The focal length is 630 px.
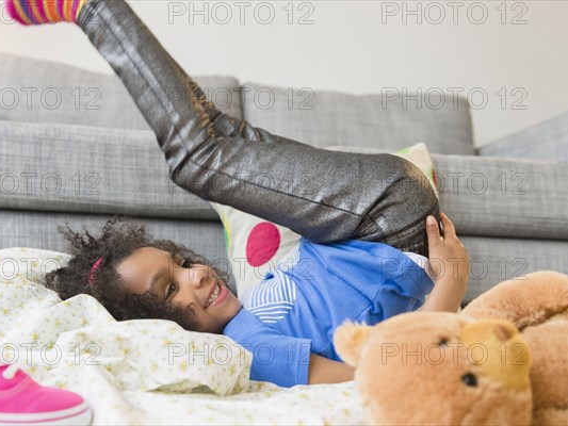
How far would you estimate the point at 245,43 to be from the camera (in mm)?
2334

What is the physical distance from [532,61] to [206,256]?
180cm

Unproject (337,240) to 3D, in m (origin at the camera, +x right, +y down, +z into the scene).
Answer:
(0.10, 0.05, 1.16)

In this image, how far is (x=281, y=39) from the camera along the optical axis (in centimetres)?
236

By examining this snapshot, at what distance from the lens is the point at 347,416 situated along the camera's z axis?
2.25ft

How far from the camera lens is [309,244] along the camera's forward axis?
1.23 m

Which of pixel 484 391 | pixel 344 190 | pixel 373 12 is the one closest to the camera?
pixel 484 391

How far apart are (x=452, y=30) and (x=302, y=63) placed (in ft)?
2.13

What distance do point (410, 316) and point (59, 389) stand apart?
38 centimetres

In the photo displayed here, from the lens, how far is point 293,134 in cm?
199

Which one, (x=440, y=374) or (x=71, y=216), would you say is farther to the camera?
(x=71, y=216)

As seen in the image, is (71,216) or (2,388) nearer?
(2,388)

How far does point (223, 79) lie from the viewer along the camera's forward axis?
82.1 inches

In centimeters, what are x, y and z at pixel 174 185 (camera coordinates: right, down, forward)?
(-26, -6, 148)

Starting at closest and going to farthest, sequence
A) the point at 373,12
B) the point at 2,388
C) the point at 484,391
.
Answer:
the point at 484,391 → the point at 2,388 → the point at 373,12

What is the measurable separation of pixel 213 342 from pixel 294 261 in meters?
0.44

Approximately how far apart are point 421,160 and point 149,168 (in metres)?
0.65

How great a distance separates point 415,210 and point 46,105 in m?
1.27

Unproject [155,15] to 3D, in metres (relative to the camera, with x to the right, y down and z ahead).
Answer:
(-0.45, -0.69, 2.21)

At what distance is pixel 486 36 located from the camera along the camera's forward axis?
2.57 meters

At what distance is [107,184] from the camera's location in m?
1.44

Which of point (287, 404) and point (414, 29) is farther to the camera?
point (414, 29)

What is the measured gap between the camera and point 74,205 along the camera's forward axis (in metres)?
1.43
